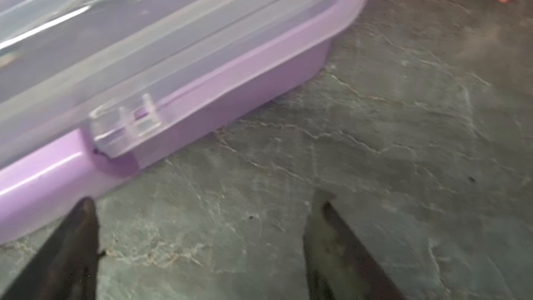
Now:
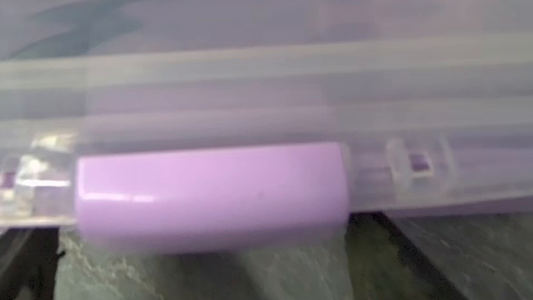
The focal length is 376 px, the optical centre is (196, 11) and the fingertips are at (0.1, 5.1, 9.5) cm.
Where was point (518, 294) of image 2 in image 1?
[309, 135]
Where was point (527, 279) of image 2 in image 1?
[314, 123]
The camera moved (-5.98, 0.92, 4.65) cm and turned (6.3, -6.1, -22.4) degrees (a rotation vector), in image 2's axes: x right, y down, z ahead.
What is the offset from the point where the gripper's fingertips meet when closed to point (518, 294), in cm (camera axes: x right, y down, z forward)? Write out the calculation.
In image 1: (309, 135)
Lens distortion: small
Without the rotation = (309, 135) rotated by (-6.3, 6.1, 22.4) degrees = (290, 232)
Disparity in x = 290 - 518 = -228 px
Pixels from centre = 290 - 196 = 94 px
Depth = (focal length × move right - pixels from centre × move ahead) / disparity = (376 × (-5.98) - 94 × 4.65) / (-228) = (-2248.48 - 437.1) / (-228) = -2685.58 / (-228) = 11.8 cm
Right of the camera ≈ 10.1 cm
Down from the camera ≈ 8.3 cm
Offset = (right, down, depth) - fingertips = (10.1, 8.3, 11.8) - (0.1, 5.1, 9.5) = (10.0, 3.2, 2.3) cm
Between the fingers? no
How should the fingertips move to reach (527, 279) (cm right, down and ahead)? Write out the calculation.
In image 1: (314, 123)
Lens distortion: small
Without the rotation = (314, 123) rotated by (-6.3, 6.1, 22.4) degrees = (300, 222)
Disparity in x = 300 - 527 = -227 px
Pixels from centre = 300 - 196 = 104 px
Depth = (focal length × move right - pixels from centre × move ahead) / disparity = (376 × (-5.98) - 104 × 4.65) / (-227) = (-2248.48 - 483.6) / (-227) = -2732.08 / (-227) = 12.0 cm
Right of the camera ≈ 10.6 cm
Down from the camera ≈ 8.0 cm
Offset = (right, down, depth) - fingertips = (10.6, 8.0, 12.0) - (0.1, 5.1, 9.5) = (10.5, 2.9, 2.5) cm
Between the fingers? no
